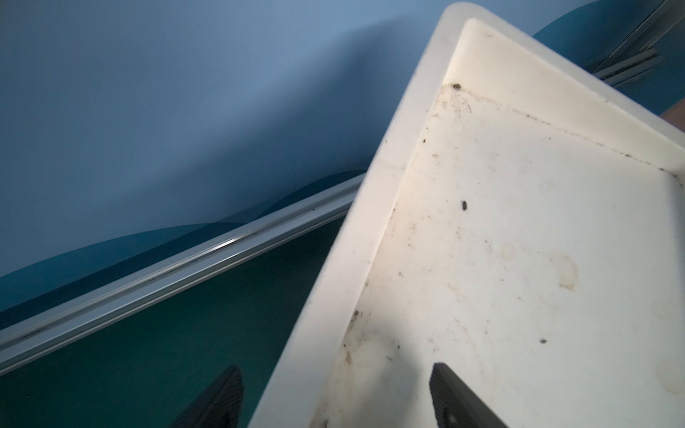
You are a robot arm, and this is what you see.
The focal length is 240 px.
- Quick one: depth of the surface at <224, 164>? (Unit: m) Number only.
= 0.252
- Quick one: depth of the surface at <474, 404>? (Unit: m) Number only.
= 0.068
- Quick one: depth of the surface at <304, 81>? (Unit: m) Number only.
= 0.219
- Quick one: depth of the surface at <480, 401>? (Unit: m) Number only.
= 0.069
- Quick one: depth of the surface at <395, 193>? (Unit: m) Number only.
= 0.098
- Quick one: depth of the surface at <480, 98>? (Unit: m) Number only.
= 0.156
